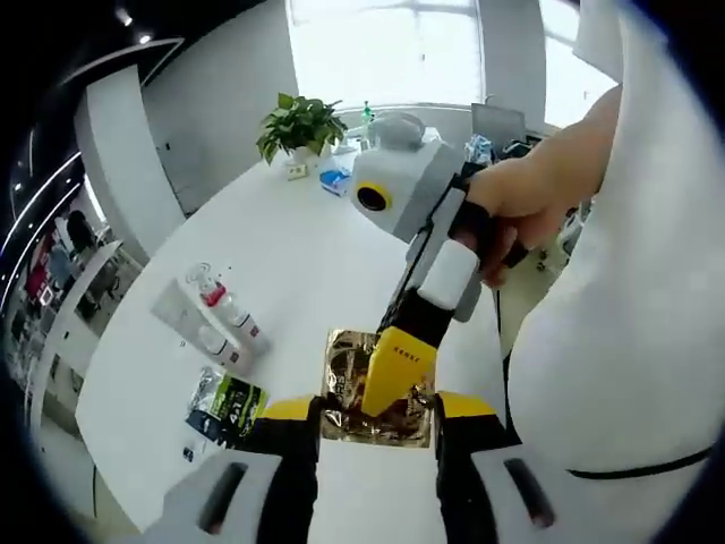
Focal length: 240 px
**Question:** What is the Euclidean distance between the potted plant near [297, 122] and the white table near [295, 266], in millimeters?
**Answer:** 618

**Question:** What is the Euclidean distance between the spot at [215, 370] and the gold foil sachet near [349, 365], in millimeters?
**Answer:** 349

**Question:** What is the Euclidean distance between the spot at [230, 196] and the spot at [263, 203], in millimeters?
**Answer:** 322

